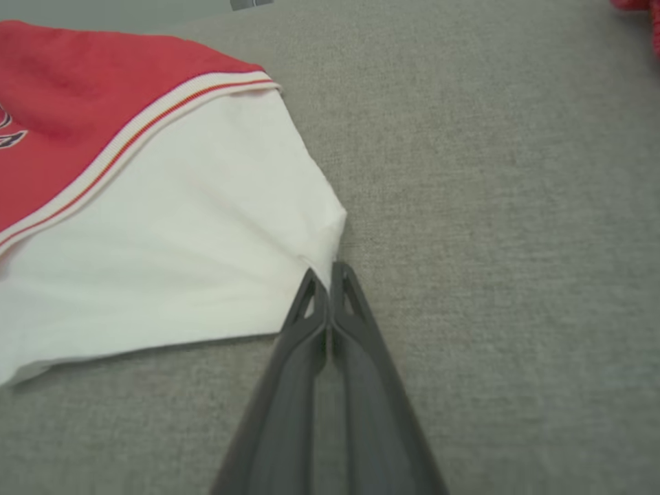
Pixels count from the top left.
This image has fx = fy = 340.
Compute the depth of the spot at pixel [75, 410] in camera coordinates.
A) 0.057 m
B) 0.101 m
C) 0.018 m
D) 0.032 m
B) 0.101 m

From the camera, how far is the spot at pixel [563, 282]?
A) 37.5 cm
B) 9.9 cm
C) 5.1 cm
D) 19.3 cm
B) 9.9 cm

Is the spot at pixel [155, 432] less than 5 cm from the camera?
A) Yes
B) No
B) No

